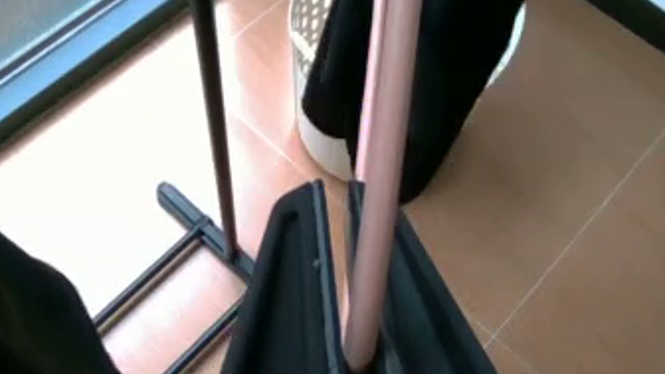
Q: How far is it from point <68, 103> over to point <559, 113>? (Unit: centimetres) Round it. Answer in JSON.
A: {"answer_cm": 104}
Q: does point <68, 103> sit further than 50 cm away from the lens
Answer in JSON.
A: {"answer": true}
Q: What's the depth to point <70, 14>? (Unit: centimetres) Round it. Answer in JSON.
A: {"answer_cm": 133}
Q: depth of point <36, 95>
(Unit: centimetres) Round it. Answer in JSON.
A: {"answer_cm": 127}
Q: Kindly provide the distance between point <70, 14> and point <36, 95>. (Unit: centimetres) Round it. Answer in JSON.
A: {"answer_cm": 19}
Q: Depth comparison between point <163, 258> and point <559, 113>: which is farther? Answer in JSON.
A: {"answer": "point <559, 113>"}
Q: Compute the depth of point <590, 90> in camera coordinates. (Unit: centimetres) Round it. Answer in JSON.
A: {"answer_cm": 147}
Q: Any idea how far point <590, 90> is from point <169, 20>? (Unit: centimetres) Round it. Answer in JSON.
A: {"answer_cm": 95}
